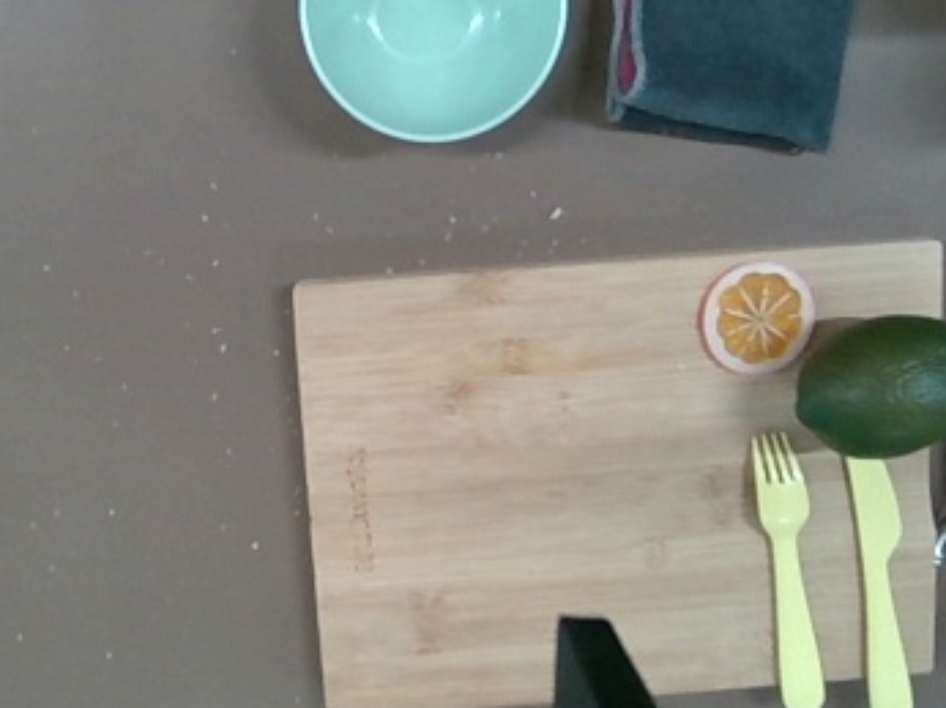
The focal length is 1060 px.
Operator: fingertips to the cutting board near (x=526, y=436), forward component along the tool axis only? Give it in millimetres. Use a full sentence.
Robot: The forward distance from the fingertips along the gripper's pointing direction to the cutting board near (x=526, y=436) is 373 mm.
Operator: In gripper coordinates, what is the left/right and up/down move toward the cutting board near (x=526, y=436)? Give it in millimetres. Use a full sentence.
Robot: The alignment correction needed for the cutting board near (x=526, y=436) in the gripper frame is 118 mm right and 77 mm down.
